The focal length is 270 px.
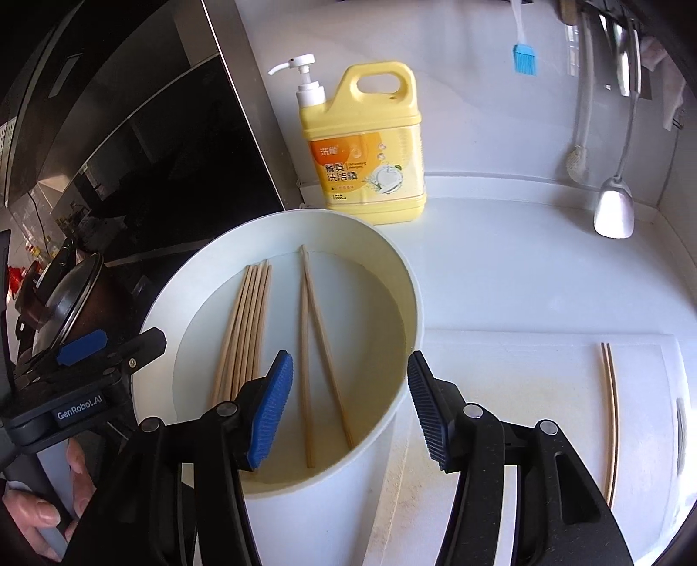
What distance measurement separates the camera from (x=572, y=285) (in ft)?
0.781

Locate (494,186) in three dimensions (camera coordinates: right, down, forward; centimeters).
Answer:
(22.2, -17.0, 34.5)

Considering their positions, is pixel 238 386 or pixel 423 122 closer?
pixel 238 386

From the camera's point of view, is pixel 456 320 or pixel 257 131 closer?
pixel 456 320

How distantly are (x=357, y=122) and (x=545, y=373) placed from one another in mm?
311

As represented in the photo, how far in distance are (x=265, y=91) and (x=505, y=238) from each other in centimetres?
39.0

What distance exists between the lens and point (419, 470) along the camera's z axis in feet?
0.552

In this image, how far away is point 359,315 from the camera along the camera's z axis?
25.4 centimetres

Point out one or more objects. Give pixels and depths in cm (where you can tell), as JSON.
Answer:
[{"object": "white cutting board", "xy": [523, 392], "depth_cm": 18.3}, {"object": "ladle", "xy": [614, 209]}, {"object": "yellow dish soap bottle", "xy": [366, 148], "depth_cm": 26.9}, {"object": "white round basin", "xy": [410, 279], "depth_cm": 19.7}, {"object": "blue silicone brush", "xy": [525, 57]}]

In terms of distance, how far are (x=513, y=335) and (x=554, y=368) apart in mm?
53

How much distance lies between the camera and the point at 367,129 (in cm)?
24.9

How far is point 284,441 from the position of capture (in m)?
0.191

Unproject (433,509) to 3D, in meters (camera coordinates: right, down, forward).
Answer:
(0.062, 0.157, 0.145)

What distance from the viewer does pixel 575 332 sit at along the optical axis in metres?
0.205

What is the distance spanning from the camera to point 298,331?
255 mm

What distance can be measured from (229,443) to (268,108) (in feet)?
1.310

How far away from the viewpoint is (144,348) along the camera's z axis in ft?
0.406

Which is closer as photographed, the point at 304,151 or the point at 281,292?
the point at 281,292
